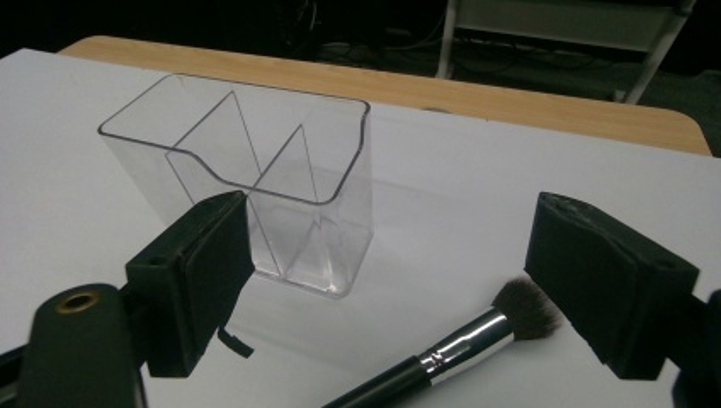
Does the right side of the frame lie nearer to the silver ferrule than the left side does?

Yes

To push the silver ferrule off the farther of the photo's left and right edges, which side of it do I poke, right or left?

Right

